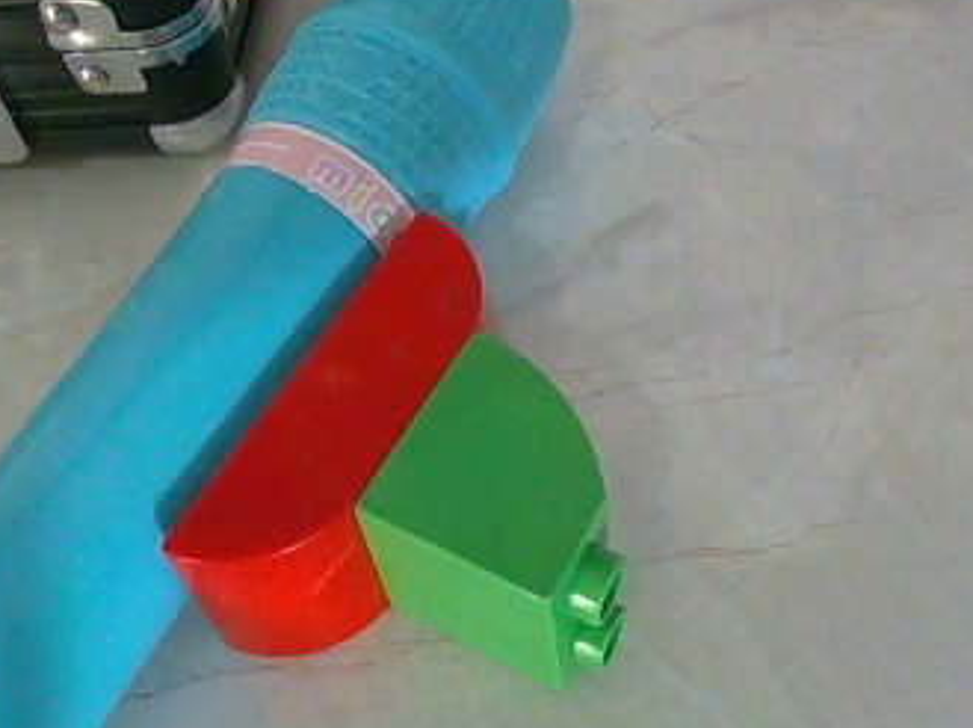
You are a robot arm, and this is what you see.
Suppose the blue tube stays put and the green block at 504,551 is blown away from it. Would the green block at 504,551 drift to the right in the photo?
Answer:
yes
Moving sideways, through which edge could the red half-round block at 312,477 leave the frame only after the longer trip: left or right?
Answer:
right
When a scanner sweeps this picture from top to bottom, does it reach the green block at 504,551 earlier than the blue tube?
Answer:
no
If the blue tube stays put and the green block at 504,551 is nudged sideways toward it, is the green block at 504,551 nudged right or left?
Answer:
left
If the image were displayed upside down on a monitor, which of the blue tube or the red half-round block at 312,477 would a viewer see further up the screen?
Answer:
the red half-round block
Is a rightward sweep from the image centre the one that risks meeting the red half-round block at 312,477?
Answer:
no
